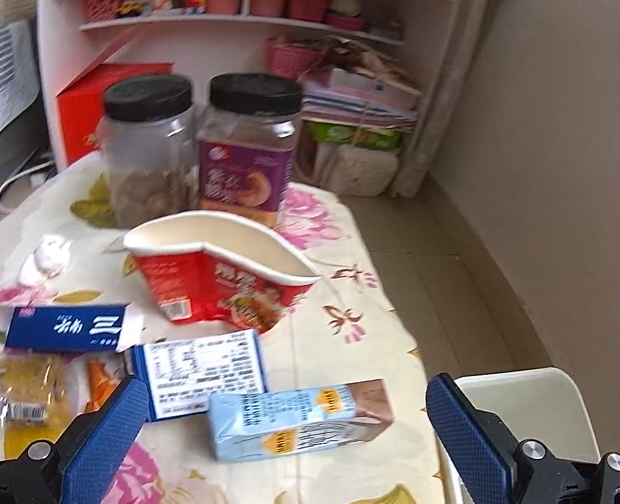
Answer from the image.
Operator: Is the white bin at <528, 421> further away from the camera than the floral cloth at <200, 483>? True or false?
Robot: true
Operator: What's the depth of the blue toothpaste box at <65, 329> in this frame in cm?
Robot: 20.2
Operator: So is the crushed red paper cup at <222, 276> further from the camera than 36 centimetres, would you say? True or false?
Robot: false
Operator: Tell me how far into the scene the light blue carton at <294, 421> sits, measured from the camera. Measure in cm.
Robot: 18.9
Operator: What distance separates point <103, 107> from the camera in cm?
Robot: 26.6
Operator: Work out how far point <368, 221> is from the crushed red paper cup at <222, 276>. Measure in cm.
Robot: 69.3
